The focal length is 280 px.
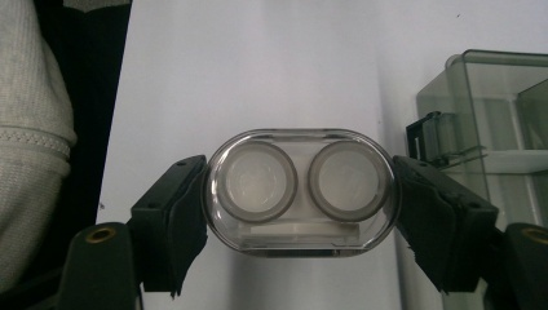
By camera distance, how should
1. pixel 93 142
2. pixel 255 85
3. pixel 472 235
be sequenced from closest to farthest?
1. pixel 472 235
2. pixel 255 85
3. pixel 93 142

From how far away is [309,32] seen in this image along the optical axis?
0.17 meters

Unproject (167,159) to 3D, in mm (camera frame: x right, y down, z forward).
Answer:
(-56, 3, 148)

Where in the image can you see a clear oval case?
(300,190)

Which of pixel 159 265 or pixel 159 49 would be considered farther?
pixel 159 49

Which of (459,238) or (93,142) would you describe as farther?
(93,142)

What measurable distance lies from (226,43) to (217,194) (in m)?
0.12

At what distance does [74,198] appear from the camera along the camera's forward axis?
0.584 ft

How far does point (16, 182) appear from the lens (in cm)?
14.2

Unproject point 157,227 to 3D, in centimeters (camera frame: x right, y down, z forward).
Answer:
(-2.6, 1.6, 6.2)

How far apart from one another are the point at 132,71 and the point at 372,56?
0.14 m

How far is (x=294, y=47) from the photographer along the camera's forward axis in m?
0.17

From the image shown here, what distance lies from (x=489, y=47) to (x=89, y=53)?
31.7cm

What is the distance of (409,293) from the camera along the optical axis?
142 millimetres

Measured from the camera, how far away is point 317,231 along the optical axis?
7.6 cm

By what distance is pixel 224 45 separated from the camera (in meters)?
0.17

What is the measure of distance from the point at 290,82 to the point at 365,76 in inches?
1.82

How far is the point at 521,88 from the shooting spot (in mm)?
161
